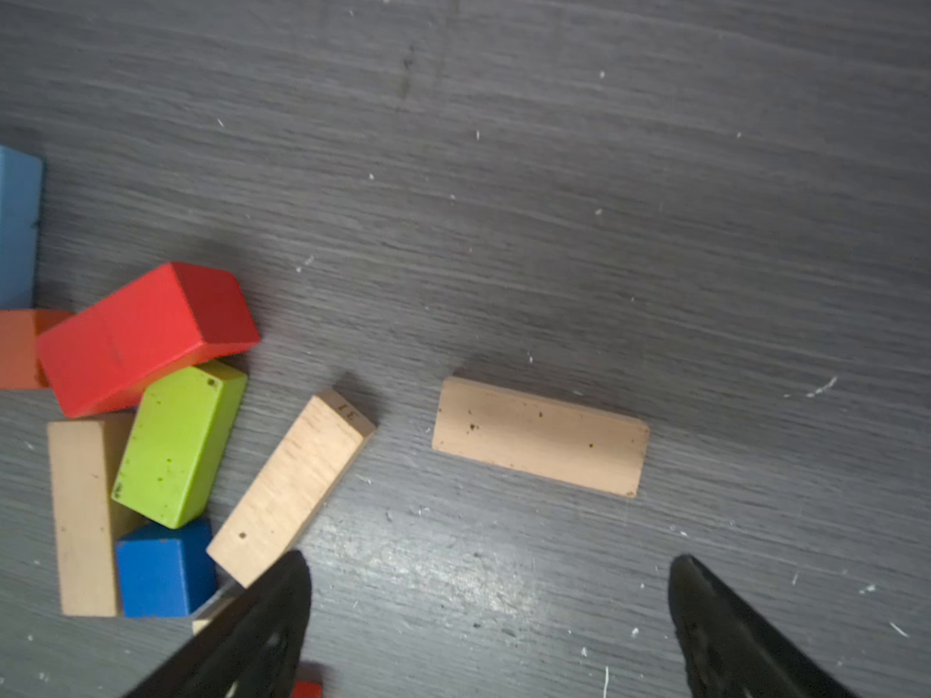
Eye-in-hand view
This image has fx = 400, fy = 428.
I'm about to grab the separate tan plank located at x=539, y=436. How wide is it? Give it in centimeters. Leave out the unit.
2.6

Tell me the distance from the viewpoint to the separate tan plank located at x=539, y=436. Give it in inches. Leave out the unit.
5.4

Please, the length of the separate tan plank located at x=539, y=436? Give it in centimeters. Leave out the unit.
7.3

